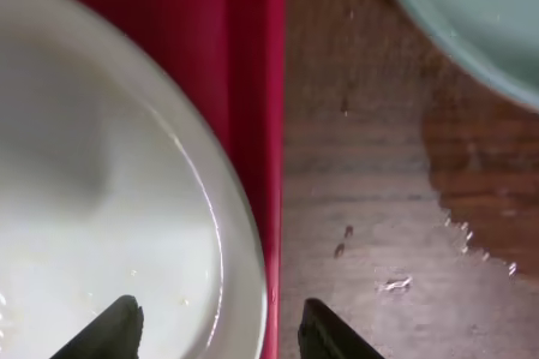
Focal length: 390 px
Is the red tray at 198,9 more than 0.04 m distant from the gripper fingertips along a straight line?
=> yes
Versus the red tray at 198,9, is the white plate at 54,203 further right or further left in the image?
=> left
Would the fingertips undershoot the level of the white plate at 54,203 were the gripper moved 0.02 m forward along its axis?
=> yes
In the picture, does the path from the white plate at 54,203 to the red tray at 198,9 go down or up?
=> up
